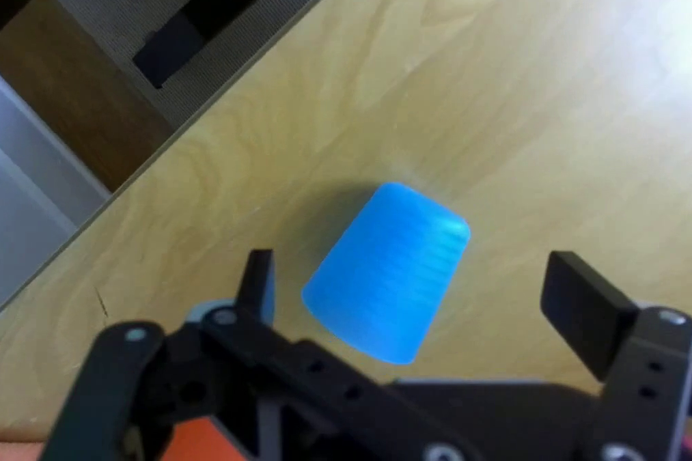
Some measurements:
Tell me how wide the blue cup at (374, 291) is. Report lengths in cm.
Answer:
6.4 centimetres
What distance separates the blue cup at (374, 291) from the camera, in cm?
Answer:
25.6 centimetres
